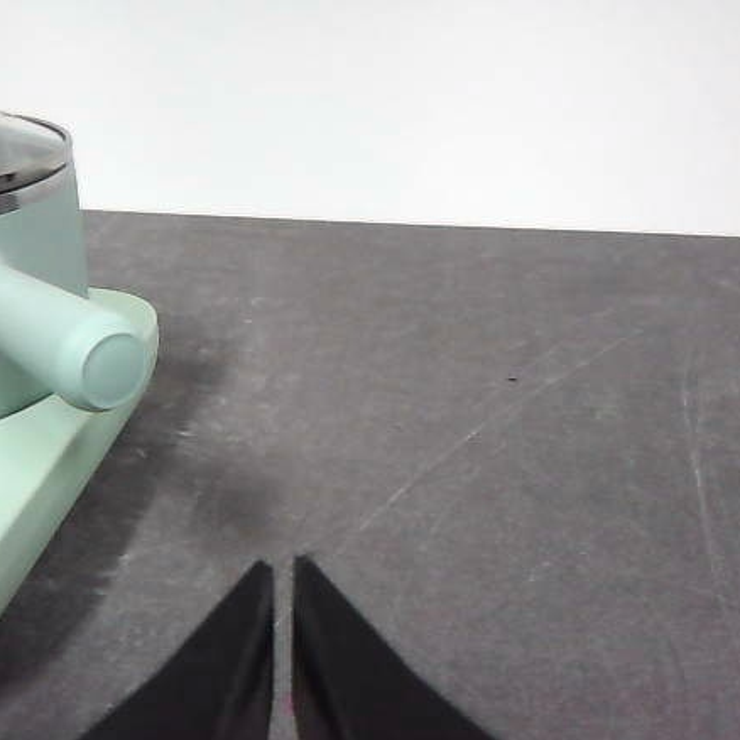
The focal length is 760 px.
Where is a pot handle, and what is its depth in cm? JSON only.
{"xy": [46, 328], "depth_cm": 23.2}
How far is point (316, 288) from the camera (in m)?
0.572
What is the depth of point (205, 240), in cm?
66.5
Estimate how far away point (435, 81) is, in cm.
65.0
